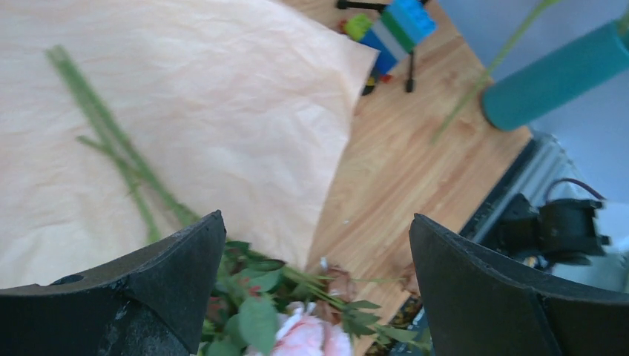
left or right of the jaws: the paper at (x=228, y=81)

For the paper at (x=228, y=81), it's left.

Which way, and how far, should the hand shift sideways to be centered on the peach rose at (x=308, y=337)?

That's 9 mm to the left.

how far do the fingers have to go forward to get to the paper at (x=228, y=81)

Still 277 mm.

